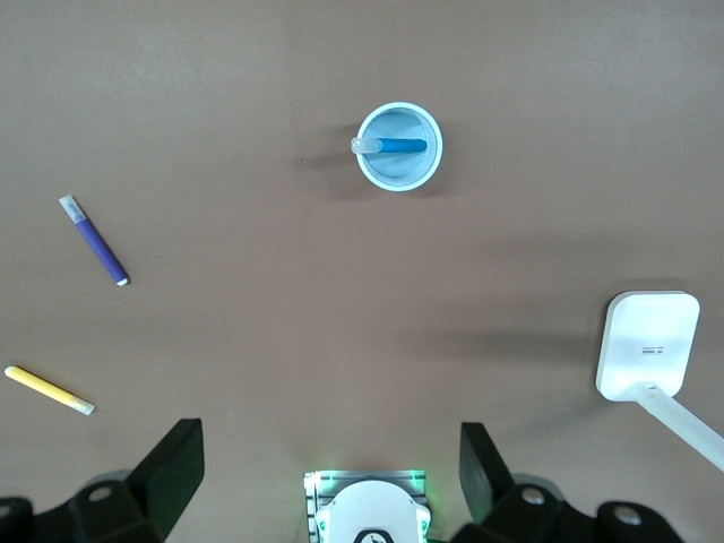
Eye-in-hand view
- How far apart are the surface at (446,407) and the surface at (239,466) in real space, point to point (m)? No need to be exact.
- Approximately 0.34 meters
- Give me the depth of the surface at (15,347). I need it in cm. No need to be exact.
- Approximately 64 centimeters
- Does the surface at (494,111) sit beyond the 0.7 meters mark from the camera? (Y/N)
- N
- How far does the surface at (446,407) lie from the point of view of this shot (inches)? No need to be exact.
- Approximately 26 inches
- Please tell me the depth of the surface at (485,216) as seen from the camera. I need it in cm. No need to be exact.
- Approximately 57 centimeters
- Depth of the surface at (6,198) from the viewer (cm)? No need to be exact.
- Approximately 57 centimeters
